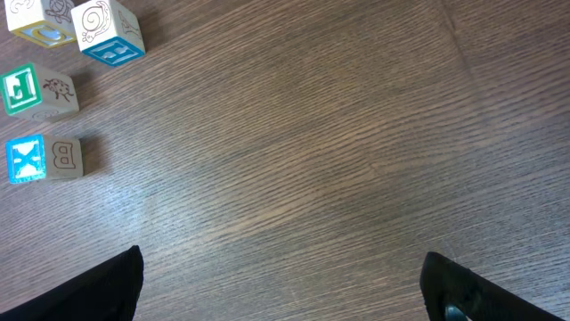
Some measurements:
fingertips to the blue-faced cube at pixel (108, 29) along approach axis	13.4 cm.
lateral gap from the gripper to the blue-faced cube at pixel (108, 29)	Left: 11.5 cm.
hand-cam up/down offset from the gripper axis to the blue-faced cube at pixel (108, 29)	Up: 7.0 cm.
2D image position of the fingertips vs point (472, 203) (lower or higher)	Lower.
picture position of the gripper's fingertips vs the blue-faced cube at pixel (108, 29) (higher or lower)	Lower.
